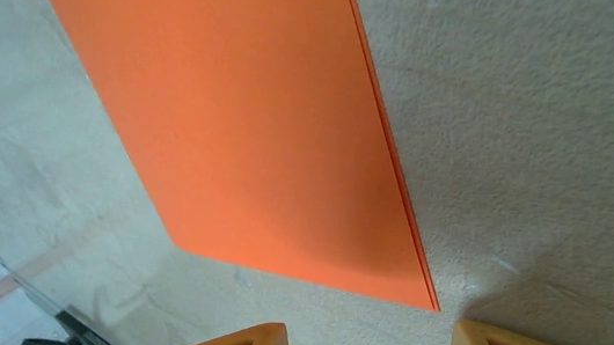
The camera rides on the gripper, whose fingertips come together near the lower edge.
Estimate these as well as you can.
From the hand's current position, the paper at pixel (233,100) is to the left.
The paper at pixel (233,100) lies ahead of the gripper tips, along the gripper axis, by 0.025 metres.
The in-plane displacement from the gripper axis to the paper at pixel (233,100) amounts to 0.030 metres to the left and 0.044 metres up.
